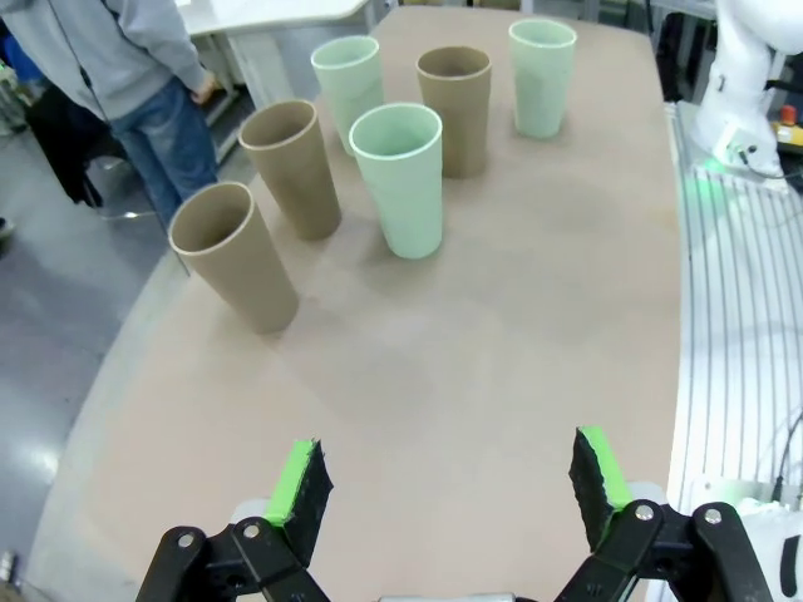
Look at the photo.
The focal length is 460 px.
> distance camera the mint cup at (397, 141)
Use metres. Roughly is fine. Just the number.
0.46
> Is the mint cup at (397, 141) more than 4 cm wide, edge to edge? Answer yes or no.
yes
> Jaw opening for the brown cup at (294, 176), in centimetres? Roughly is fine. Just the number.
7
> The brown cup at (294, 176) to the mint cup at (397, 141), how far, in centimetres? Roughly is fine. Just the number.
12
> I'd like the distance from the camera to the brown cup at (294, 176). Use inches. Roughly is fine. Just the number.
18
